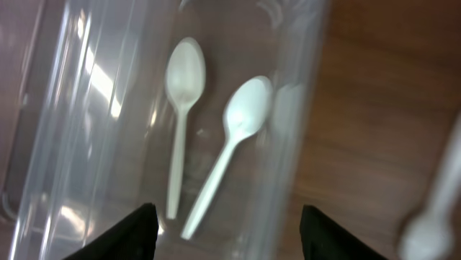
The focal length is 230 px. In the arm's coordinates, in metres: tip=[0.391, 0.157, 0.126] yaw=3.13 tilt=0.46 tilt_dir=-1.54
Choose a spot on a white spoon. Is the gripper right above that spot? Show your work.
White spoon: at (247, 108)
Where the gripper would land: (232, 169)
Offset right in the picture ≈ 0.014 m
Offset up in the picture ≈ 0.057 m
Picture right, in the arm's axes = (cos(yaw), sin(yaw)) = (cos(3.13), sin(3.13)) = (-1.000, 0.012)
Picture up, in the arm's axes = (-sin(yaw), cos(yaw)) = (-0.012, -1.000)
Move = offset right × picture right + offset up × picture up = 0.014 × (-1.000, 0.012) + 0.057 × (-0.012, -1.000) = (-0.015, -0.057) m
New position = tip + move = (0.391, 0.157) + (-0.015, -0.057) = (0.376, 0.100) m
Distance to move = √((-0.015)² + (-0.057)²) = 0.059 m
Lined up (within 0.02 m)? 0.059 ≥ 0.02, so no
